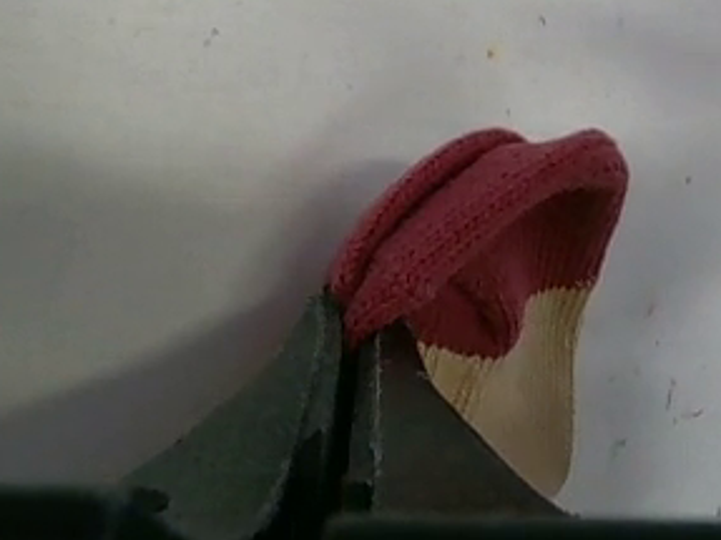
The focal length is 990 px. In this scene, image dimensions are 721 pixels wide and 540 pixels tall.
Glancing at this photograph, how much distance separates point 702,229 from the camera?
28.9 centimetres

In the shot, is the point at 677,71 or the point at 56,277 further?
the point at 677,71

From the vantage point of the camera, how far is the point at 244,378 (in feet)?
0.544

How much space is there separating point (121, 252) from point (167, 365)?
19mm

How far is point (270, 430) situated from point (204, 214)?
0.231 ft

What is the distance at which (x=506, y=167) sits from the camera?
0.496ft

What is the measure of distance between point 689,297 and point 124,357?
0.617 feet

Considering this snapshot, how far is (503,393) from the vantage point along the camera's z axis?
0.172 metres

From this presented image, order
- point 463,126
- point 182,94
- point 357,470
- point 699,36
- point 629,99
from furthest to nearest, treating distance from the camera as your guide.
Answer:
point 699,36 → point 629,99 → point 463,126 → point 182,94 → point 357,470

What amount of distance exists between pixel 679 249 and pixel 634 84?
0.052m

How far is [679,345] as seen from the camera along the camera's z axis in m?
0.279

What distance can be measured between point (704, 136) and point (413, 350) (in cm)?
19.9

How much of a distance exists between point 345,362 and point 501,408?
0.202 ft

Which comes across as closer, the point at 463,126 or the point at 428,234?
the point at 428,234

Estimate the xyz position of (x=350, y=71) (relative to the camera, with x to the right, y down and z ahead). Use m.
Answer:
(-0.002, -0.037, 0.181)

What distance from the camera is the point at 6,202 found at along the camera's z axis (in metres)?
0.135

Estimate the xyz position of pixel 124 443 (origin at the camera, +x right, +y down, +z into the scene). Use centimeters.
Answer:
(-3.5, 2.6, 15.0)

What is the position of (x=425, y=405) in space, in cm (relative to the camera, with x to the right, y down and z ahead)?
(0.7, 1.4, 10.2)

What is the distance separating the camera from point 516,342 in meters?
0.171

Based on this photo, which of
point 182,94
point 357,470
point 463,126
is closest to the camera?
point 357,470

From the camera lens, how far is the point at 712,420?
29.7 cm

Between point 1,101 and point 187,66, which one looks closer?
point 1,101

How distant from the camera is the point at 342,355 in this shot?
0.120 metres
